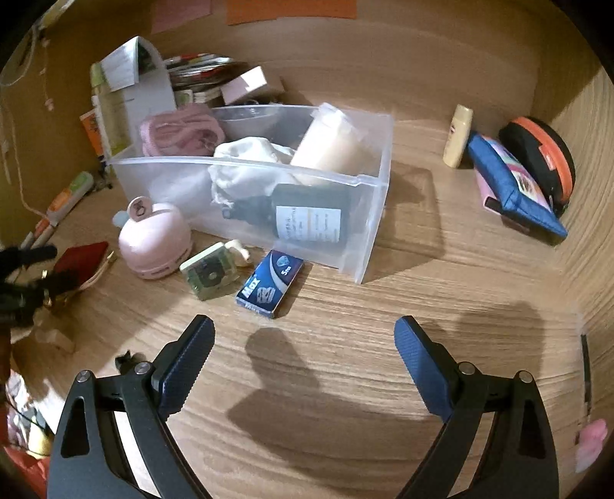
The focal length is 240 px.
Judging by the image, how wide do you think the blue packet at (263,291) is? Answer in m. 0.025
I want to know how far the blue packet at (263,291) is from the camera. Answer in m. 0.146
